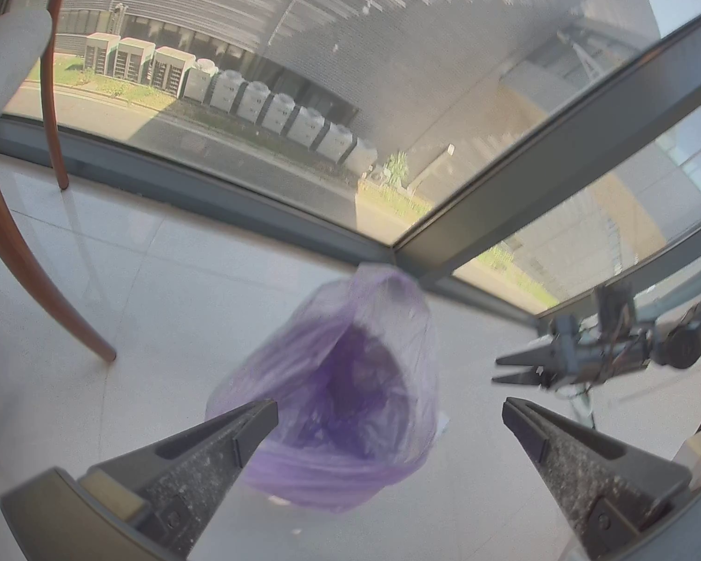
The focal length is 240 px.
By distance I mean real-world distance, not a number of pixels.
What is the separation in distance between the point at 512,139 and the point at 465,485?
3.159ft

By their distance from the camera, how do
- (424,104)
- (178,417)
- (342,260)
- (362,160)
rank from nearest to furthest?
(178,417) → (424,104) → (362,160) → (342,260)

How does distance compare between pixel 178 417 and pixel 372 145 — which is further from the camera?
pixel 372 145

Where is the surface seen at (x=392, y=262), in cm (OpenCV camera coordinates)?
(13.0, -5.7, 74.2)

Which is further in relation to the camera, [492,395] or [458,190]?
[492,395]

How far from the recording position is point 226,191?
1.718 feet

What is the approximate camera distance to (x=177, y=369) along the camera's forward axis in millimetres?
358

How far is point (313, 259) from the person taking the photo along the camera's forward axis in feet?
2.11

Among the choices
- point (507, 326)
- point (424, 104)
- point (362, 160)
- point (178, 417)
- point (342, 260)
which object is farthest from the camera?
point (507, 326)

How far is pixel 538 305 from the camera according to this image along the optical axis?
121.6 cm

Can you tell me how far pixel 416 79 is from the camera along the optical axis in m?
0.38

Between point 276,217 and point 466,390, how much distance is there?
2.655ft

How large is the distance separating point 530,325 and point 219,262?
179.4 centimetres

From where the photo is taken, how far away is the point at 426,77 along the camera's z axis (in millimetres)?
370

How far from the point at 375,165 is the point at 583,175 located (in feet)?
1.52

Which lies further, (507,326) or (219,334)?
(507,326)

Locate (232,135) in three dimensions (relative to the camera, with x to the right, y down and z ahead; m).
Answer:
(-0.273, -0.324, 0.473)

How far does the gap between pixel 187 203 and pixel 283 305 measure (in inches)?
12.57

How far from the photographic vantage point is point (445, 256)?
573 mm

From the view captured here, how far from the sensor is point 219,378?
39.1 centimetres

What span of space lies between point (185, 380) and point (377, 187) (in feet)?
1.94

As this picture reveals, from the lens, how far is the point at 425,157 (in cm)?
52.3

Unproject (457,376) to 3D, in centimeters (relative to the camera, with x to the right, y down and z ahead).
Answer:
(36.4, 33.3, 74.6)
